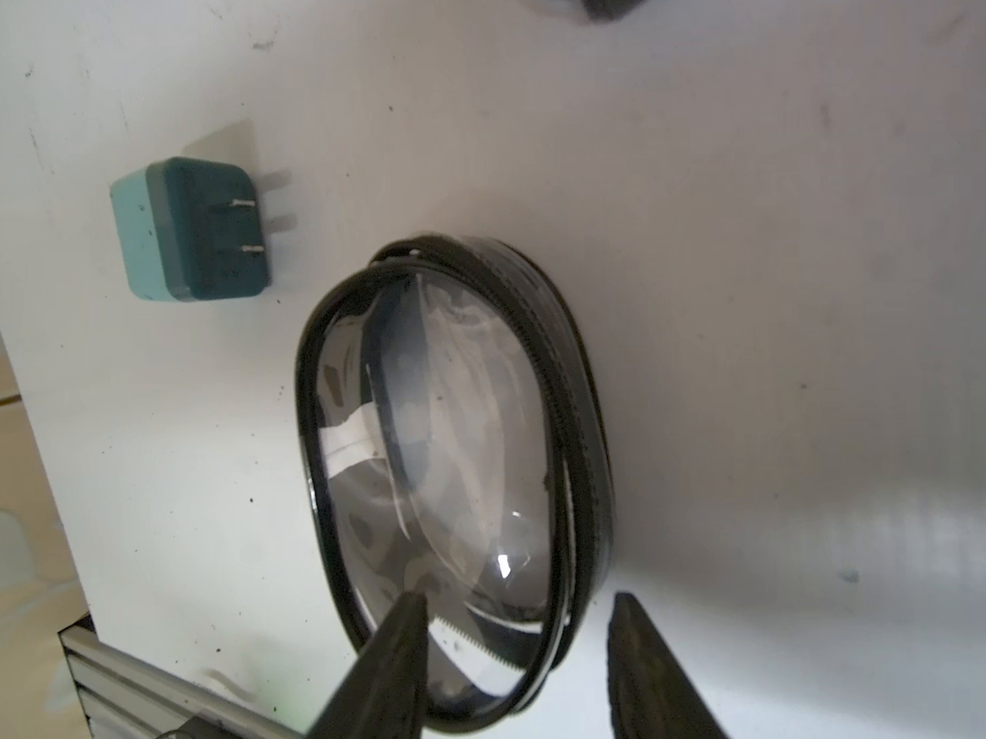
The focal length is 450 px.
> Which way is the lone adapter from the fingertips, left or right, and how far, in inches? Digits only. Count left as positive.
+3.9
> How far ahead of the fingertips is the lone adapter, measured along the gripper's pointing direction, in inches? Digits only.
3.0
> In the wrist-mounted camera's picture, how far above or below the tool's aim does the lone adapter appear, in inches? Digits only. Use signs: + is down.
-2.3
